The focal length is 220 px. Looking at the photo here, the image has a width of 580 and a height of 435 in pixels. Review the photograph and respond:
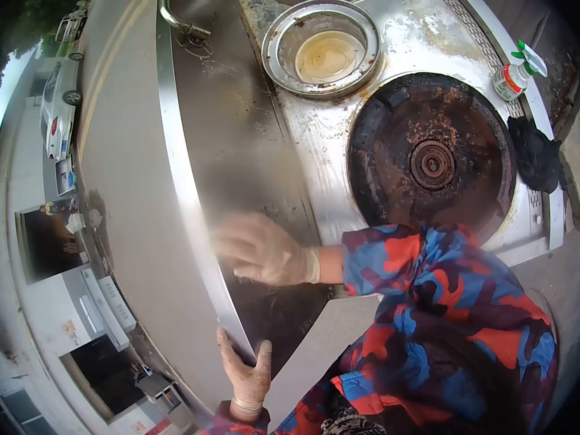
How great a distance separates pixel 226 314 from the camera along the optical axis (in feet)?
0.971

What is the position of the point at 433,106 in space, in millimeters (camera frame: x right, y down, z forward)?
(333, -250, 381)

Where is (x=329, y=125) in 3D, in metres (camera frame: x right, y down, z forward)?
(0.102, -0.232, 0.520)

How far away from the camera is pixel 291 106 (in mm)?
547

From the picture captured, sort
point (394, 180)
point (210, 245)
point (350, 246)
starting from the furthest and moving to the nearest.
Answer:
point (394, 180) → point (350, 246) → point (210, 245)

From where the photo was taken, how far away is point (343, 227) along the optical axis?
0.558 metres

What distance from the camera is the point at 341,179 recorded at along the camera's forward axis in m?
0.537

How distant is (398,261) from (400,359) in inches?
5.63

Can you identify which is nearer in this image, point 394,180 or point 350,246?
point 350,246

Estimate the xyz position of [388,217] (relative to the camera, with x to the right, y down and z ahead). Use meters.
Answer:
(0.205, 0.000, 0.428)

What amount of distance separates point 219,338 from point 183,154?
0.283 meters

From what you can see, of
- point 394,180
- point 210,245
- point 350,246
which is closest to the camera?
point 210,245

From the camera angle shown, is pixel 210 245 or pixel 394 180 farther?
pixel 394 180

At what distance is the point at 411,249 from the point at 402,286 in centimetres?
6.2

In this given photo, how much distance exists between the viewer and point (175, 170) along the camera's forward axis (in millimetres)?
285

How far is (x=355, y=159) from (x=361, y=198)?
3.33 inches

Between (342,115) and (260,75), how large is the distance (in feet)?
0.812

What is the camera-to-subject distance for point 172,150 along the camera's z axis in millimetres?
284

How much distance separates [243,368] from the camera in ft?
0.906

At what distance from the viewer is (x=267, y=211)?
355 millimetres

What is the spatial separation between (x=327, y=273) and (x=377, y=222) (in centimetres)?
17.8

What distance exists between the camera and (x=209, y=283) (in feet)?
0.979
